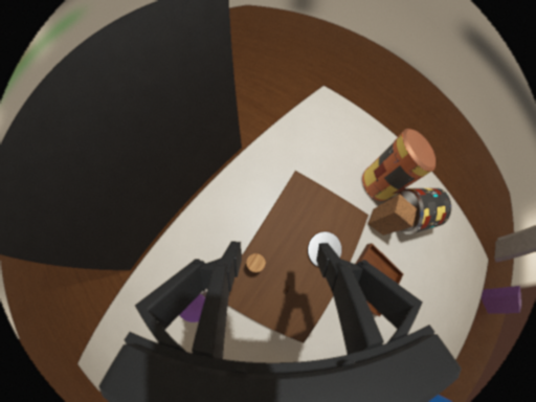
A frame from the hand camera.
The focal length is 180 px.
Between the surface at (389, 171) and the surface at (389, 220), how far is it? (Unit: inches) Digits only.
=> 3
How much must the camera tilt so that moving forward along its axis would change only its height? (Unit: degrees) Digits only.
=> 19
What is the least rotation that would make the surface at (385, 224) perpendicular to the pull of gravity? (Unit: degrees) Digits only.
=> 90
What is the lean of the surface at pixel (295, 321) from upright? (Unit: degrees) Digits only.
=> 90
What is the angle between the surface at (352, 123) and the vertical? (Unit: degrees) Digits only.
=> 90
